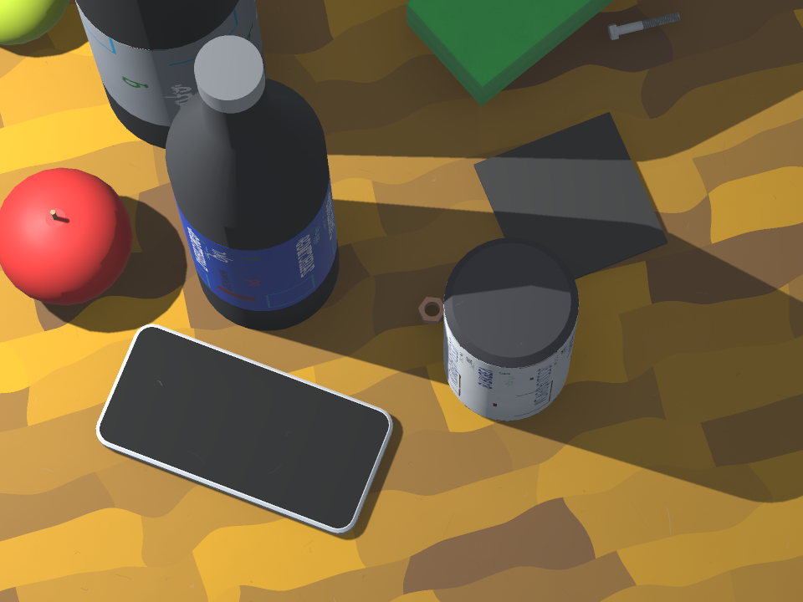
Q1. What's the camera's distance to the phone seen at (245, 429) (feet)? Roughly is fine. Tell me briefly.
A1. 5 ft.

Q2. Depth of the bolt seen at (641, 25) from the viewer (feet)? Roughly is fine. Tell me briefly.
A2. It's roughly 5 ft from the lens.

Q3. How far back from the lens is the bottle seen at (253, 191) (feet)? Roughly is fine. Tell me briefly.
A3. I'd say 4 ft.

Q4. Depth of the nut seen at (428, 303) from the viewer (feet)? Roughly is fine. Tell me briefly.
A4. 5 ft, roughly.

Q5. Give me the direct distance from the phone seen at (245, 429) to the bolt seen at (641, 25). Give it in feet. Roughly is fine. Tell me briefly.
A5. 1 ft

